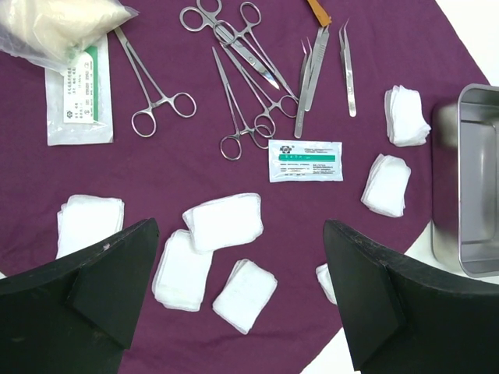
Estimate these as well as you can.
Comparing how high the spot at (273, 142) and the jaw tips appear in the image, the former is higher.
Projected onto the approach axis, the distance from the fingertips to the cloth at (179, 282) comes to 0.043 m.
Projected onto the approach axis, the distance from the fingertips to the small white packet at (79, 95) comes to 0.180 m.
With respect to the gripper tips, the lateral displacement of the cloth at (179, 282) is 0.068 m left.
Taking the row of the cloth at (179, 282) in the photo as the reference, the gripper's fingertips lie above it.
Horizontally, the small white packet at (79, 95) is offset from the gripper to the left.
